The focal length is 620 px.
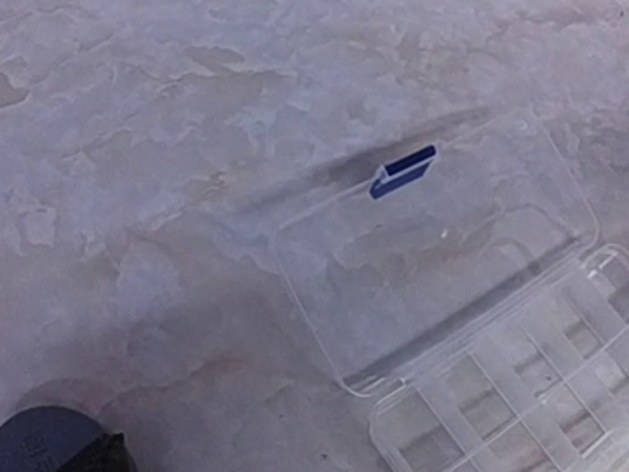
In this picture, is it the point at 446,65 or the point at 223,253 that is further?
the point at 446,65

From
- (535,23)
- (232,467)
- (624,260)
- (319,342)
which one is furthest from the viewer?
(535,23)

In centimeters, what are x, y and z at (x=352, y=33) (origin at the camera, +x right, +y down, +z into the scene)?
(1.8, -10.1, 29.7)

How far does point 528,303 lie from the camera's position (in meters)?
0.24

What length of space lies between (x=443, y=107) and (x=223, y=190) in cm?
11.1

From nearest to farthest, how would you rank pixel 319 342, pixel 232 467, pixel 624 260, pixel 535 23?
1. pixel 232 467
2. pixel 319 342
3. pixel 624 260
4. pixel 535 23

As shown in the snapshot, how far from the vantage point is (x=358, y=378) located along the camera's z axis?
0.711ft

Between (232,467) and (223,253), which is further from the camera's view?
(223,253)

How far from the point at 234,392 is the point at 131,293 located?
53 mm

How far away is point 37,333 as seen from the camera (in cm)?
21.2

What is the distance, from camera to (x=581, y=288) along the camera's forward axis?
0.792 feet

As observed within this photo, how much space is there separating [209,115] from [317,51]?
0.213 ft

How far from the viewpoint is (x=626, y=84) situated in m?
0.30

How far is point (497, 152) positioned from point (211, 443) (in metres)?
0.17

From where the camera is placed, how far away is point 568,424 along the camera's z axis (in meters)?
0.21

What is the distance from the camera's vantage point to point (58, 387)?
8.02 inches

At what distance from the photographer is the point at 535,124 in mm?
281

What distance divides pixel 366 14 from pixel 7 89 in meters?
0.18

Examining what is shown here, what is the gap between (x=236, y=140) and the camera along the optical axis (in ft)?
0.85

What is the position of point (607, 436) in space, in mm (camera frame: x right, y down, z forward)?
(110, 80, 211)

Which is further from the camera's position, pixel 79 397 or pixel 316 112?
pixel 316 112

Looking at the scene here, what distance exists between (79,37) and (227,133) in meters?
0.10

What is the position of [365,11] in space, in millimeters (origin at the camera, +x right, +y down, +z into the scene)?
(25, -117, 307)
